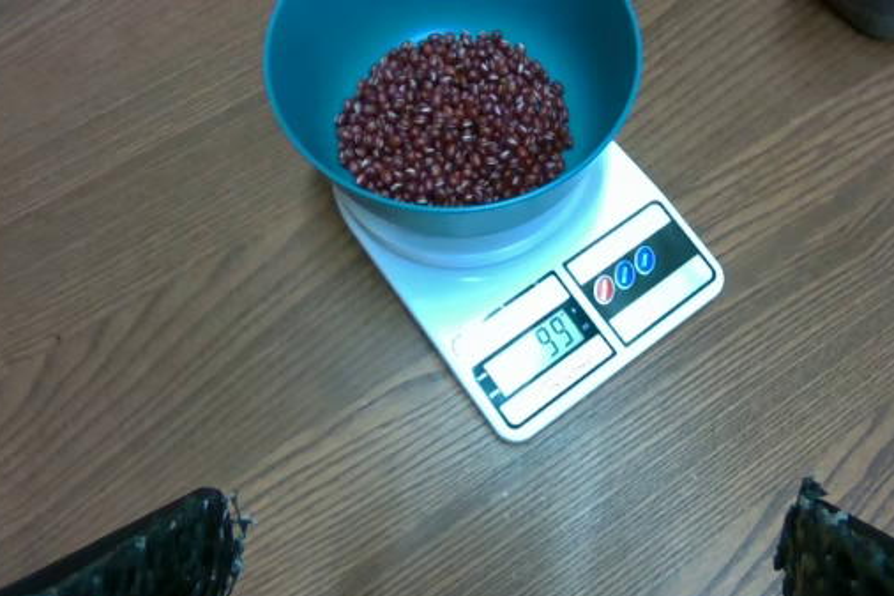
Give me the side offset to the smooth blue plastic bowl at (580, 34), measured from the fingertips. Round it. Around 0.03m right.
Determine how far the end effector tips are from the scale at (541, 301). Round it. Looks like 0.21m.
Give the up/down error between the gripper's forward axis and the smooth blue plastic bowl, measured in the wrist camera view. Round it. Estimate: 0.07m up.
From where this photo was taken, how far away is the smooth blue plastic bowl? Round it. It's roughly 0.30m from the lens.
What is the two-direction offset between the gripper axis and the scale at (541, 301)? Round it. Move 0.01m right and 0.05m down.
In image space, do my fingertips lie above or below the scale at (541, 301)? The fingertips appear below the scale at (541, 301) in the shot.
